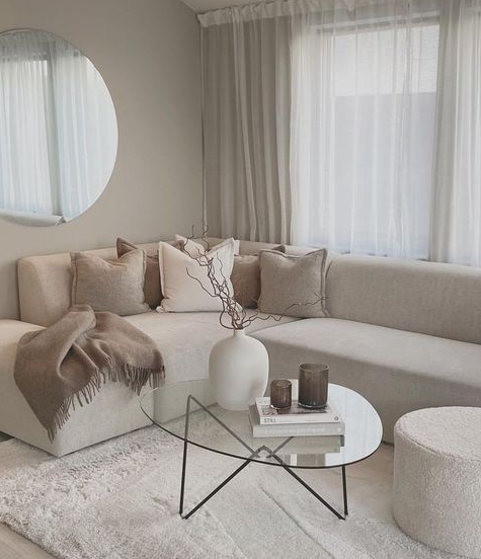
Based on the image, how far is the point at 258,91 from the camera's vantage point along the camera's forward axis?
5038 mm

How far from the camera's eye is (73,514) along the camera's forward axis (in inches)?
110

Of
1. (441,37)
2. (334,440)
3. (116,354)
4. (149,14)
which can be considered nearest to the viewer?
(334,440)

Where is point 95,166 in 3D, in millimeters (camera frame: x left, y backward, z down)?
(837, -4670, -651)

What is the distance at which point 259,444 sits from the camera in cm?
252

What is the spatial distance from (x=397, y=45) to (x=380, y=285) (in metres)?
1.32

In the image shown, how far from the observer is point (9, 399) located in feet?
11.3

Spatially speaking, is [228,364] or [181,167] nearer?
[228,364]

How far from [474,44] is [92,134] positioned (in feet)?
7.05

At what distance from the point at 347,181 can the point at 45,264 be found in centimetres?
180

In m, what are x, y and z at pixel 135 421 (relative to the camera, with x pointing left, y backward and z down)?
(0.48, -3.58, 0.65)

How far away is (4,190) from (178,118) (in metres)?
1.41

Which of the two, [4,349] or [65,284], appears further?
[65,284]

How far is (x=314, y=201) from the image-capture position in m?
4.87

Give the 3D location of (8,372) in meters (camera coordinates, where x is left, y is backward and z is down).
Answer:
(1.00, -3.45, 0.40)

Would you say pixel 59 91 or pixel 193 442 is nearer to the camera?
pixel 193 442

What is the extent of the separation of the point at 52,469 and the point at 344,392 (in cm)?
123

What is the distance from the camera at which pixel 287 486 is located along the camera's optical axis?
9.81ft

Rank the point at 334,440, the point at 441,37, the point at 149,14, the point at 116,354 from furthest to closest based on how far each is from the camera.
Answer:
1. the point at 149,14
2. the point at 441,37
3. the point at 116,354
4. the point at 334,440

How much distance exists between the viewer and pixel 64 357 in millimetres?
3367

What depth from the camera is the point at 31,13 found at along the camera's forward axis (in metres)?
4.31

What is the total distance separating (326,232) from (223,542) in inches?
102

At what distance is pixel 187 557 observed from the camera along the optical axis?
2483 millimetres
